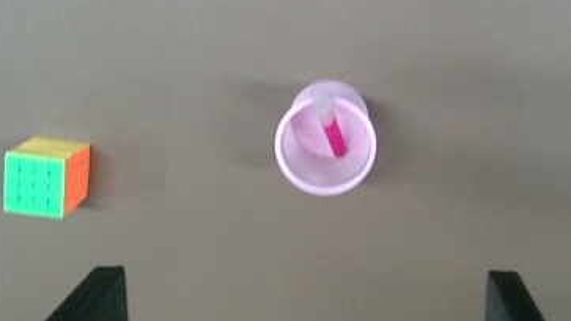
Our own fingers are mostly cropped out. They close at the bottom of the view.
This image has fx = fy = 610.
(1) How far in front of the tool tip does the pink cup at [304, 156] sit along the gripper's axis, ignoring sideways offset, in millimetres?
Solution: ~441 mm
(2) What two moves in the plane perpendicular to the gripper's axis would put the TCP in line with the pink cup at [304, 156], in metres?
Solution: 0.032 m left / 0.055 m down
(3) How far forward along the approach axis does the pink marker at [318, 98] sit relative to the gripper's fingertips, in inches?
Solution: ~15.1 in
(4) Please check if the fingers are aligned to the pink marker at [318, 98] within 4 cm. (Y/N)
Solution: Y
